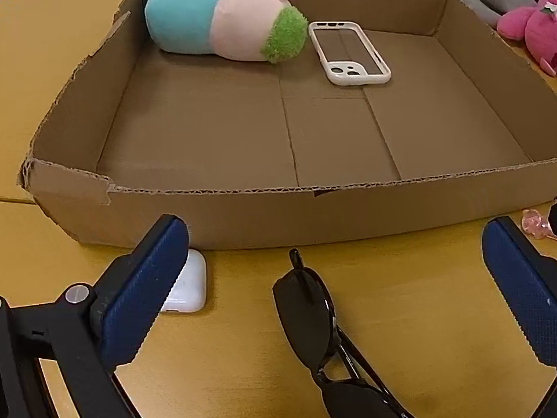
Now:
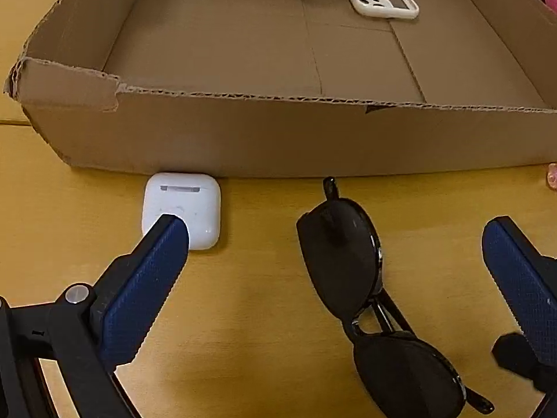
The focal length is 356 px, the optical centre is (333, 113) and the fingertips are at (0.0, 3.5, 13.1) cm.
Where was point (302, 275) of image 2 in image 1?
[279, 331]
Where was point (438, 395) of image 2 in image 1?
out of view
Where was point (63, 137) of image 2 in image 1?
[69, 220]
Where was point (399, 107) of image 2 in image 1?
[346, 189]
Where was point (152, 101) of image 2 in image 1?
[138, 198]
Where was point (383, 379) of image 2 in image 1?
out of view
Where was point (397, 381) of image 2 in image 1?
out of view
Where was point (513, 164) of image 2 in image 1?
[485, 215]
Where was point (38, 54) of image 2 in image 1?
[43, 155]
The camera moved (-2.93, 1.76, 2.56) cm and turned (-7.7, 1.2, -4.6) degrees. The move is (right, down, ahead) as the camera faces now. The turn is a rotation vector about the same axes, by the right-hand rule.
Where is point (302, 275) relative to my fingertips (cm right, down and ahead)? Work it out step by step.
In image 1: (279, 331)
Lens distortion: too large to triangulate
Estimated depth ≈ 17.5 cm
Right of the camera ≈ -1.6 cm
Down from the camera ≈ 8.6 cm
Offset = (right, down, depth) − fingertips = (-1.6, 8.6, 17.5) − (0.0, 3.5, 13.1) = (-1.6, 5.1, 4.4) cm
Between the fingers? no
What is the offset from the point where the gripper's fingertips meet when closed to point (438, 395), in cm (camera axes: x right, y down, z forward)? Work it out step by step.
In image 1: out of view, so can't triangulate
Estimated depth ≈ 11.1 cm
Right of the camera ≈ 4.5 cm
Down from the camera ≈ 11.9 cm
Offset = (right, down, depth) − fingertips = (4.5, 11.9, 11.1) − (0.0, 3.5, 13.1) = (4.5, 8.4, -2.0) cm
Between the fingers? no
